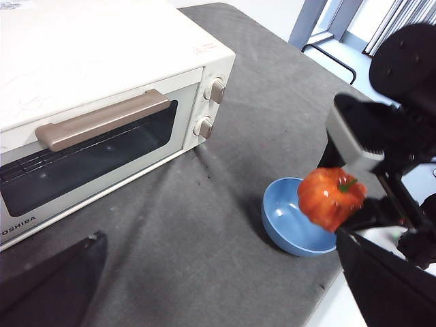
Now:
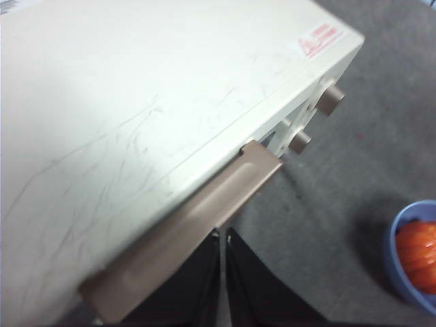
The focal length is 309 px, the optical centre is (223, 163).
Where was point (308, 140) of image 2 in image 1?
[211, 126]
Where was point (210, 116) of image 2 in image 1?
[127, 68]
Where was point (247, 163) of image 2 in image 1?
[147, 96]
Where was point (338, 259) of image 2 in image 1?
[232, 218]
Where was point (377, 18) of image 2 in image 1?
[287, 75]
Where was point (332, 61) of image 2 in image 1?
[210, 59]
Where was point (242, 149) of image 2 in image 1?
[146, 91]
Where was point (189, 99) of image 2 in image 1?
[117, 59]
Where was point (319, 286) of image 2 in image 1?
[214, 233]
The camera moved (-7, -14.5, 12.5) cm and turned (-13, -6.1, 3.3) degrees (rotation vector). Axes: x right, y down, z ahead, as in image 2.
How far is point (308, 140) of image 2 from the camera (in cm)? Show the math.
Same point in image 1: (211, 126)
Lens distortion: small
Without the rotation = (211, 126) rotated by (13, 6.1, -3.3) degrees = (240, 51)
Disparity in y = 51 - 140 = -89 px
Pixels from centre = 51 - 163 = -112 px
Depth = (focal length * move down - pixels from centre * move ahead) / disparity = (309 * (-14.5) - (-112) * 12.5) / (-89) = (-4480.5 - (-1400)) / (-89) = -3080.5 / (-89) = 34.6 cm
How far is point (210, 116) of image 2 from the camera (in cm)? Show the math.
Same point in image 1: (127, 68)
Lens distortion: small
Without the rotation = (127, 68) rotated by (13, 6.1, -3.3) degrees = (147, -6)
Disparity in y = -6 - 116 = -122 px
Pixels from centre = -6 - 163 = -169 px
Depth = (focal length * move down - pixels from centre * move ahead) / disparity = (309 * (-14.5) - (-169) * 12.5) / (-122) = (-4480.5 - (-2112.5)) / (-122) = -2368 / (-122) = 19.4 cm
